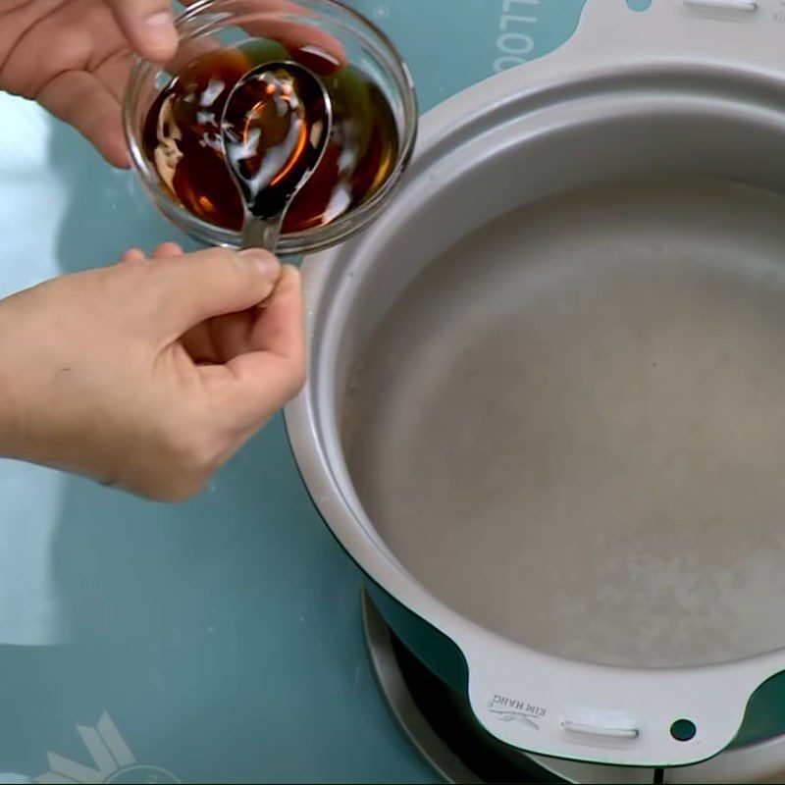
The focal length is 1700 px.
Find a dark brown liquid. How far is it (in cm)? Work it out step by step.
Pixel: (204, 153)
Endpoints: (145, 131), (396, 145)
Size in pixels = √((396 - 145)² + (145 - 131)²) = 251 px
Physical size ≈ 7.9 cm
Distance = focal length × physical size / size in pixels = 1700 × 7.9 / 251 = 53.5 cm
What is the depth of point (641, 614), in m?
0.604
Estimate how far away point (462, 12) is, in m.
0.677
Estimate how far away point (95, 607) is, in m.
0.624
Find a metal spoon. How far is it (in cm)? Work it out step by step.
Pixel: (274, 141)
Endpoints: (258, 247), (287, 61)
Size in pixels = √((287 - 258)² + (247 - 61)²) = 188 px
Physical size ≈ 5.9 cm
Distance = focal length × physical size / size in pixels = 1700 × 5.9 / 188 = 53.4 cm
